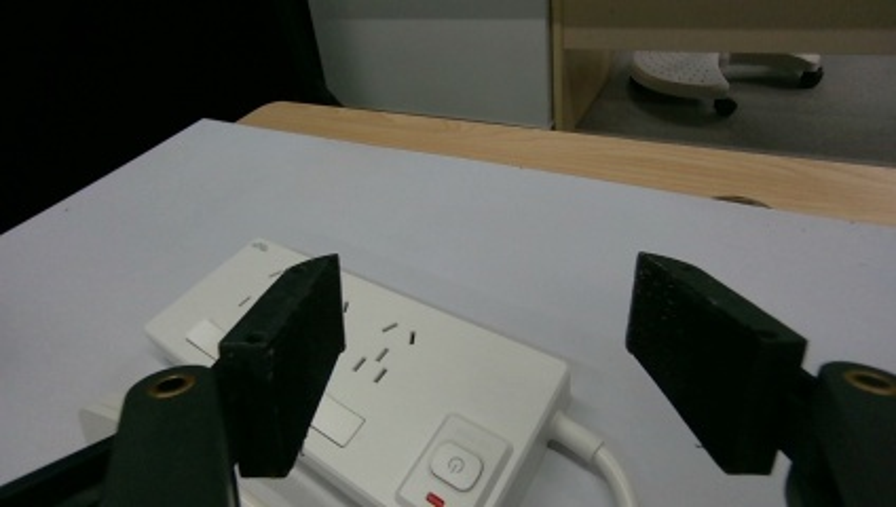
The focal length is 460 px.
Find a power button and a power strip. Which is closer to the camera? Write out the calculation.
Power button: at (459, 467), depth ≈ 16.4 cm
Power strip: at (362, 366), depth ≈ 20.6 cm
Depths: 16.4 < 20.6
Closer: power button
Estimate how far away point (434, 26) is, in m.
1.387
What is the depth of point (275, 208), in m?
0.367
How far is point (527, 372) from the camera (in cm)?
19.0
